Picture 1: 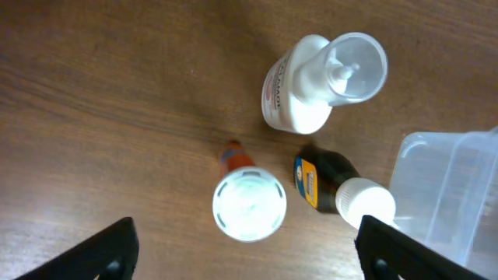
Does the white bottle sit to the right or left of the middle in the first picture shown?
Right

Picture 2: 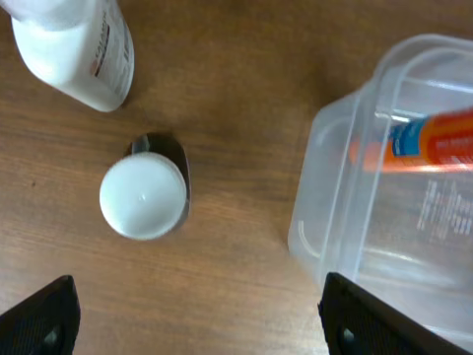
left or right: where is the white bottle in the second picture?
Left

